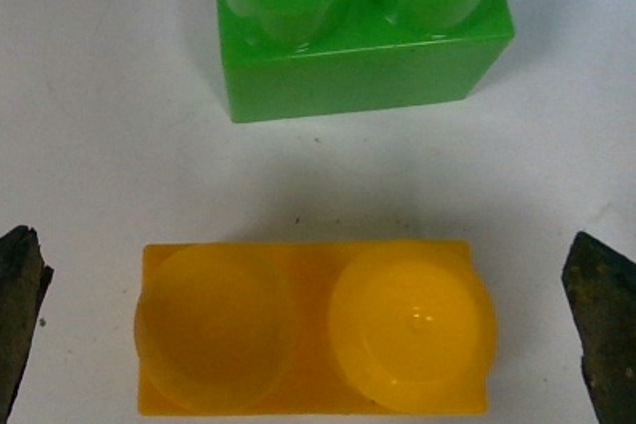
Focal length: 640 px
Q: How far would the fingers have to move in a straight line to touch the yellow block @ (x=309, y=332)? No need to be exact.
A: Approx. 0.02m.
